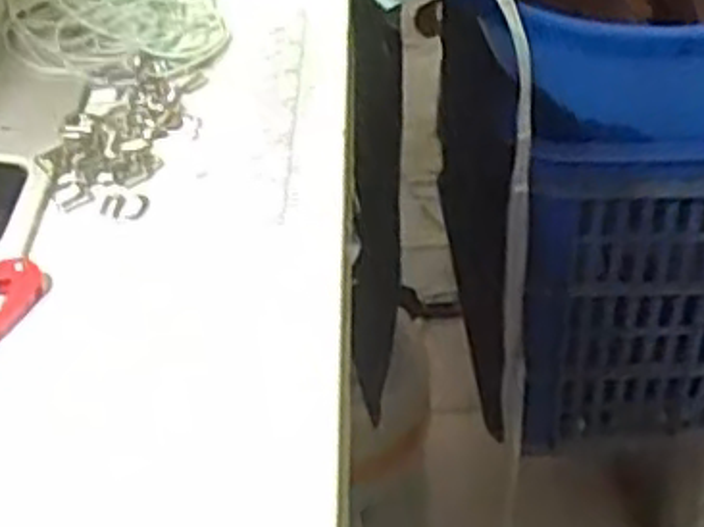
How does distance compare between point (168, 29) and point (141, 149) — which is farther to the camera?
point (168, 29)

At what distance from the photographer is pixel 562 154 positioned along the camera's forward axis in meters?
0.694

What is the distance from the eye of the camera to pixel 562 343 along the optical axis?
0.820 m

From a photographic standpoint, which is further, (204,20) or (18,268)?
(204,20)

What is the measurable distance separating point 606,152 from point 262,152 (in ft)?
1.115

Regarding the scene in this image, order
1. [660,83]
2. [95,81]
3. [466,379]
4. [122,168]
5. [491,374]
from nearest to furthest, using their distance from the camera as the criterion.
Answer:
[122,168], [95,81], [660,83], [491,374], [466,379]

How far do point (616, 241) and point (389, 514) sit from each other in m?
0.512

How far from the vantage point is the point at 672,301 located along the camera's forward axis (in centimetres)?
79.0

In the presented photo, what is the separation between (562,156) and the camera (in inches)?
27.35

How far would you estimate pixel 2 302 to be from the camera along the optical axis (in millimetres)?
352

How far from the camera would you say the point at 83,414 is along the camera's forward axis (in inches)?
13.65

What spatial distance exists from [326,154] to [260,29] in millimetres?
101

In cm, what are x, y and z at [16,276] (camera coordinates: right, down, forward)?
(-10.8, 0.4, 35.7)

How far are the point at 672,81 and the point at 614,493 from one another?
65.6 centimetres

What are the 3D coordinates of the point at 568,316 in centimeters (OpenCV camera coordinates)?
(15.4, 3.7, 79.7)

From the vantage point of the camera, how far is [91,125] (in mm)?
432

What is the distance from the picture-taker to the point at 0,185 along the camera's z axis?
40.6 cm

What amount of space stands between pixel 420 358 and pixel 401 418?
69mm

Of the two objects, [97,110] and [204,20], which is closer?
[97,110]

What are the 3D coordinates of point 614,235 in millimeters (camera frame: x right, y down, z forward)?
(175, -19, 746)

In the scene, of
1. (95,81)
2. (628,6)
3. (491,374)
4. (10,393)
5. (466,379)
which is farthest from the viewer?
(466,379)

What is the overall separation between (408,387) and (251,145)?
76.1 cm

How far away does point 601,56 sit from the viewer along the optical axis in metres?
0.588
